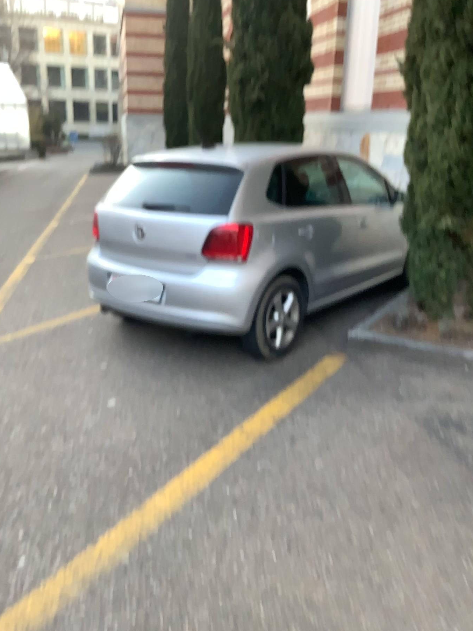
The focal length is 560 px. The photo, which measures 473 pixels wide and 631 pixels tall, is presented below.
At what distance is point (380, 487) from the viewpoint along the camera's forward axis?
8.35ft

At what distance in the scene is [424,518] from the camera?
236 cm

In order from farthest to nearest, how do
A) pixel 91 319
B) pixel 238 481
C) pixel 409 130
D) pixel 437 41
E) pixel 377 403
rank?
1. pixel 91 319
2. pixel 409 130
3. pixel 437 41
4. pixel 377 403
5. pixel 238 481

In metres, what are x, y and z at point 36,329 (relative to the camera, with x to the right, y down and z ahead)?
(-1.56, 0.11, 4.41)

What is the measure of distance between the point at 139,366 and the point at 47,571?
1856mm

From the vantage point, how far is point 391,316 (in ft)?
14.5

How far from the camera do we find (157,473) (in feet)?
8.68

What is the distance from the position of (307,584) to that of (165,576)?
19.8 inches

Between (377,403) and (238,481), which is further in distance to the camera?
(377,403)

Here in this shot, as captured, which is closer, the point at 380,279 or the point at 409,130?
the point at 409,130

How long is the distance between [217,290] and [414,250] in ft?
5.68

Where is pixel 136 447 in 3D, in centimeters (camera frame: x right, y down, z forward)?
(-50, 66, 286)

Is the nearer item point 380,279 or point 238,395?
point 238,395

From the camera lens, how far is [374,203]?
4922mm

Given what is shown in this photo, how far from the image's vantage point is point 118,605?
6.28ft

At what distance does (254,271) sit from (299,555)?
185cm

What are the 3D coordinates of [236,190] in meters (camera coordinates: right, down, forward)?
(0.00, -0.80, 3.62)

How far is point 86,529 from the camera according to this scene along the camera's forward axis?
2269 mm

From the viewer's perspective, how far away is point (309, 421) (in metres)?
3.11

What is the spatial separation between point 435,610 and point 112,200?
3113 millimetres

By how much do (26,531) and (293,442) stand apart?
4.31ft

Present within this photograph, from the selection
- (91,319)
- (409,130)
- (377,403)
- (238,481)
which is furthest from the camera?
(91,319)

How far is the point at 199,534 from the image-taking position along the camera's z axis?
2253 mm
